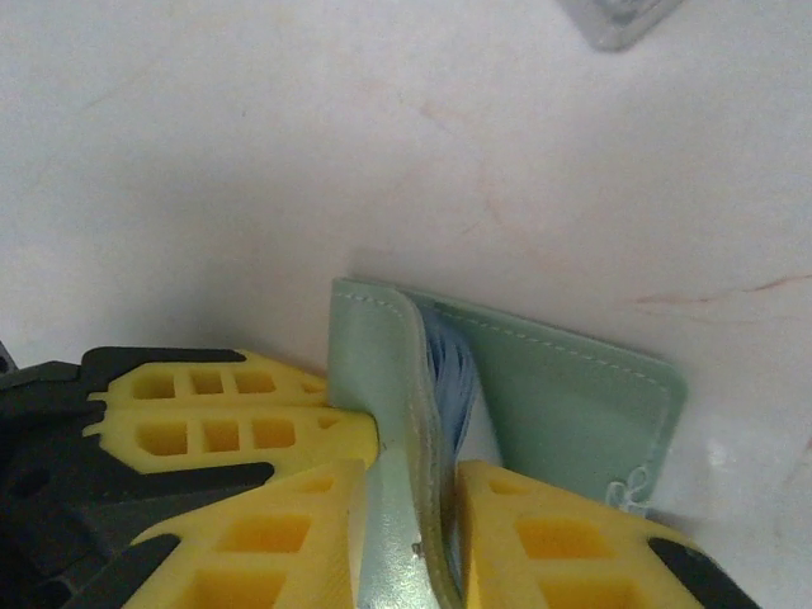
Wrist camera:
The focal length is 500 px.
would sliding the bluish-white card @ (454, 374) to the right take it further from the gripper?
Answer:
Yes
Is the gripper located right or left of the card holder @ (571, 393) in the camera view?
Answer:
Left
